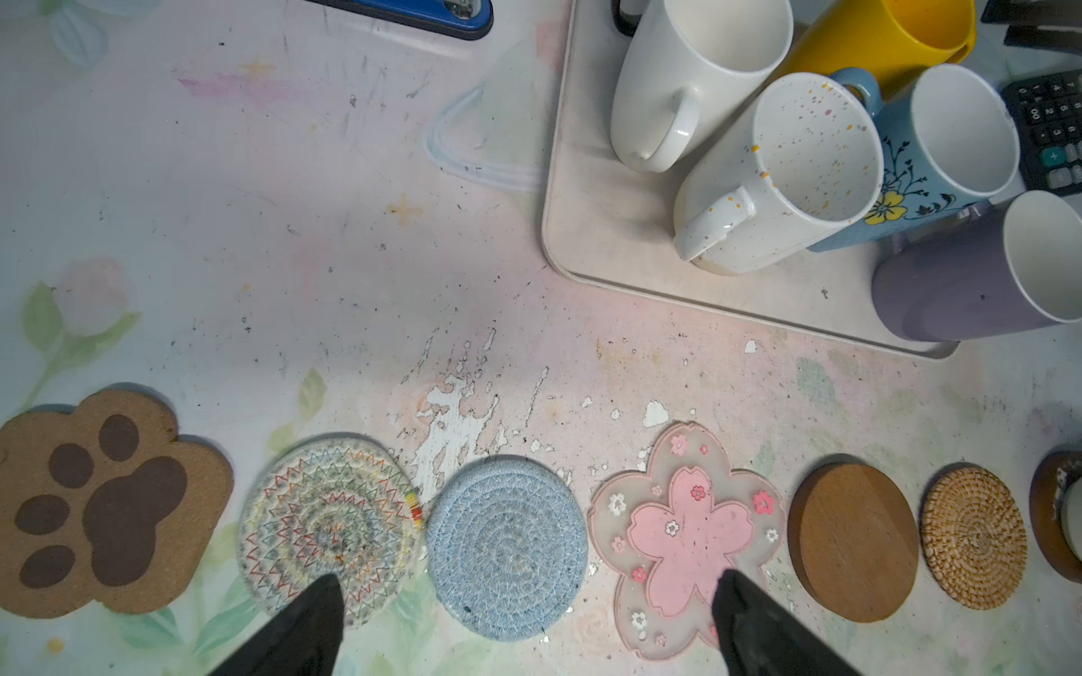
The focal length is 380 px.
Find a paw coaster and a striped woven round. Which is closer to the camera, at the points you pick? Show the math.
Paw coaster: at (106, 503), depth ≈ 21.1 cm
Striped woven round: at (327, 527), depth ≈ 23.2 cm
Depths: 21.1 < 23.2
Answer: paw coaster
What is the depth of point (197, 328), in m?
0.233
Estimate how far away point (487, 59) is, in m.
0.294
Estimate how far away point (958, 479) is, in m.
0.323
